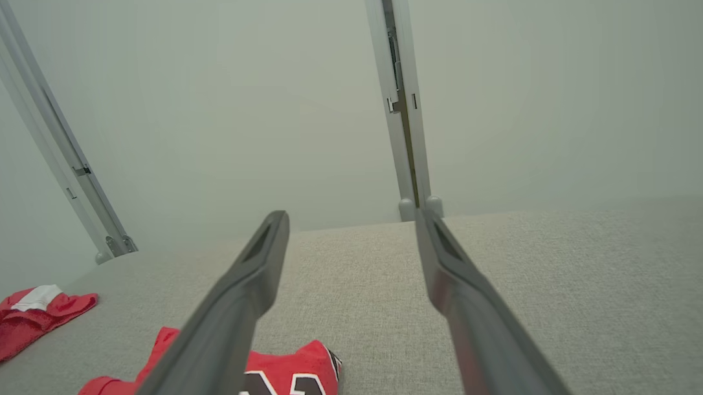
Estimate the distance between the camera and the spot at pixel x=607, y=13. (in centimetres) About 60.0 cm.
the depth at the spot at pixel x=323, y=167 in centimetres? About 85.6 cm.
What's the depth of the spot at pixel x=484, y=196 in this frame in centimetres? About 80.0 cm.
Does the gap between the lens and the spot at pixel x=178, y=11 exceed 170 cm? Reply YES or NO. NO.
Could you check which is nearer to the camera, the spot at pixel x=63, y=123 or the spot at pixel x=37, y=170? The spot at pixel x=37, y=170.
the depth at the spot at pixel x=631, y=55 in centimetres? About 61.9 cm.
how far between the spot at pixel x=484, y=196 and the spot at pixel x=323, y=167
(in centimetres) About 41.5 cm.
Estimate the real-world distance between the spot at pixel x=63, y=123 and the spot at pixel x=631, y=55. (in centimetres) About 148.5 cm.
